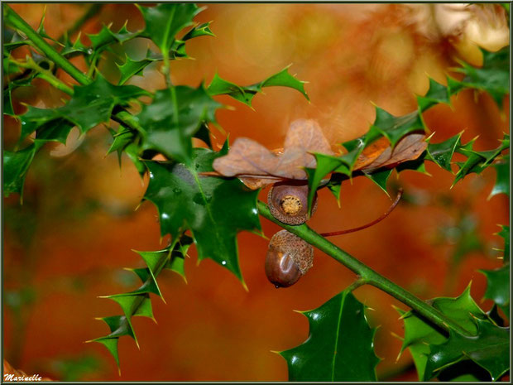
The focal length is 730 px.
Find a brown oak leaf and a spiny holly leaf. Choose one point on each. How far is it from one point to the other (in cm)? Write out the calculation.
Brown oak leaf: at (275, 161), depth ≈ 25.4 cm
Spiny holly leaf: at (202, 206), depth ≈ 25.6 cm
Difference across the image ≈ 3.0 cm
Depth difference = 25.6 − 25.4 = 0.2 cm
Straight-line distance = √(difference across the image² + depth difference²) = √(3.0² + 0.2²) = 3.0 cm
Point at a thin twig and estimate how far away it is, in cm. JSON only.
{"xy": [370, 223], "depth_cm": 30.8}
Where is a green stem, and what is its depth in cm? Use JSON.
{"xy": [366, 273], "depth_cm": 28.3}
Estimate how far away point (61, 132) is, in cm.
27.2
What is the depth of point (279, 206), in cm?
27.7
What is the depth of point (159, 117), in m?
0.228
